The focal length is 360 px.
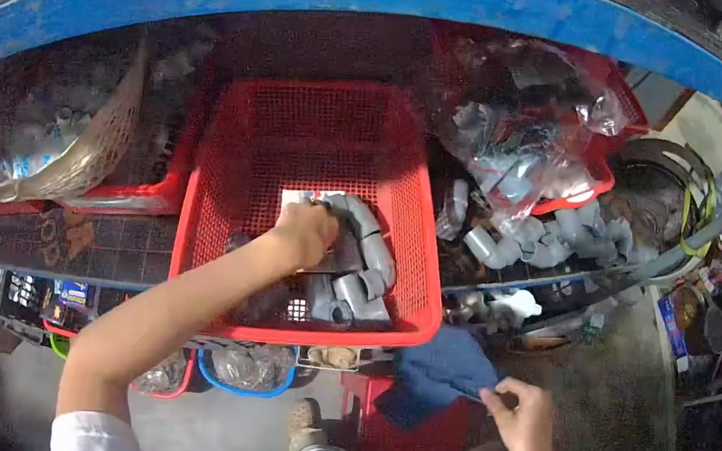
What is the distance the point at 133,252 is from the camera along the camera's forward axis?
444 mm

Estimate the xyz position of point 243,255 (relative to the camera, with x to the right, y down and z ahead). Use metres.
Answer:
(-0.104, 0.028, 0.309)

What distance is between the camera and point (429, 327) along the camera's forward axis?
0.34 meters

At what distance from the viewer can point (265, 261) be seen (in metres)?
0.32

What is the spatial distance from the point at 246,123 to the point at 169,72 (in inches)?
5.36

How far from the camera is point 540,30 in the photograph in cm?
12.4

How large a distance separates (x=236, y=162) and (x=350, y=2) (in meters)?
0.40

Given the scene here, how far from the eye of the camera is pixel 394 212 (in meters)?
0.50

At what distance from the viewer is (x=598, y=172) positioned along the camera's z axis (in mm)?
504

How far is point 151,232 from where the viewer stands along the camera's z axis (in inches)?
18.14

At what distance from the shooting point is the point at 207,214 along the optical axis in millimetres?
408

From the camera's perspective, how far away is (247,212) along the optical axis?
48.3 centimetres

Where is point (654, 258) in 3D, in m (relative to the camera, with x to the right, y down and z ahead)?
(0.582, 0.080, 0.539)

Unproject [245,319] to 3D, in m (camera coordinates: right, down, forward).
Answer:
(-0.134, 0.111, 0.395)

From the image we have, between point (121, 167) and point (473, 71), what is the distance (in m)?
0.46
